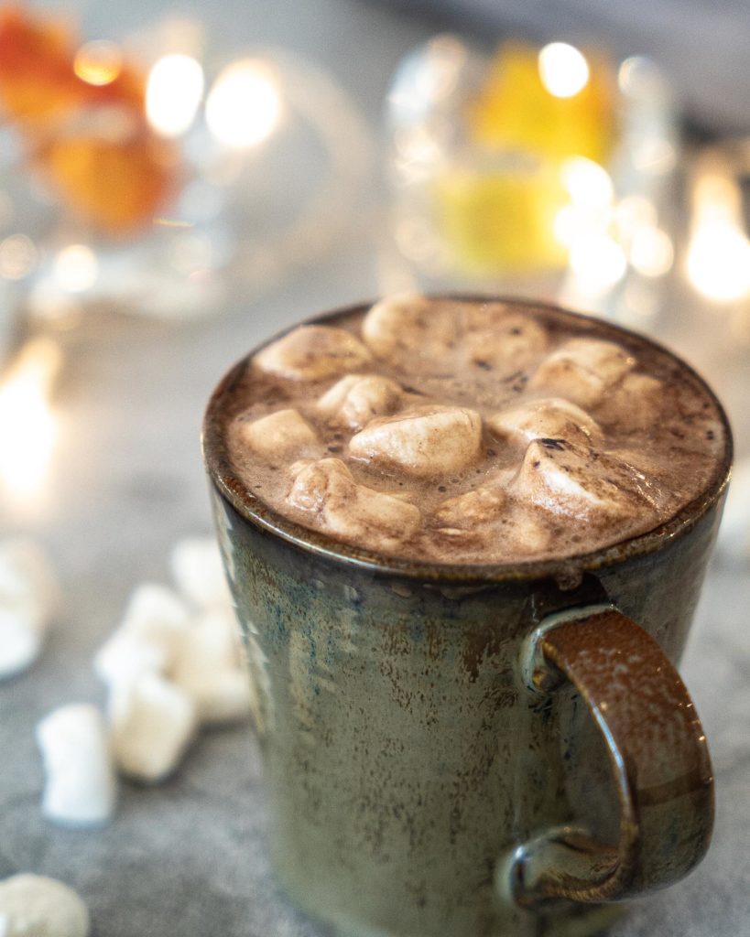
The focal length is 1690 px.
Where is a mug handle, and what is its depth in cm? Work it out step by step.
Pixel: (636, 764)
Endpoints: (620, 612), (620, 899)
Size in the image = 899 - 612 = 287 px
Physical size ≈ 4.3 cm
Depth = focal length · physical size / size in the image = 1690 · 4.3 / 287 = 25.3 cm
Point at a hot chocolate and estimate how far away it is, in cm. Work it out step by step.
Pixel: (470, 431)
Endpoints: (226, 420), (721, 442)
Size in the image = √((721 - 226)² + (442 - 420)²) = 495 px
Physical size ≈ 8.4 cm
Depth = focal length · physical size / size in the image = 1690 · 8.4 / 495 = 28.7 cm
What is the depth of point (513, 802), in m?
0.28
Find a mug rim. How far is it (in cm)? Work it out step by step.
Pixel: (452, 570)
Endpoints: (209, 472), (722, 491)
Size in the image = √((722 - 209)² + (491 - 472)²) = 513 px
Physical size ≈ 8.0 cm
Depth = focal length · physical size / size in the image = 1690 · 8.0 / 513 = 26.4 cm
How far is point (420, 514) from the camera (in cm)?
26.9
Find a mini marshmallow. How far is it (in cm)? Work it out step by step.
Pixel: (580, 481)
Endpoints: (519, 470), (650, 495)
Size in the image = √((650 - 519)² + (495 - 470)²) = 133 px
Physical size ≈ 2.1 cm
Depth = focal length · physical size / size in the image = 1690 · 2.1 / 133 = 26.7 cm
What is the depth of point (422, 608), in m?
0.26
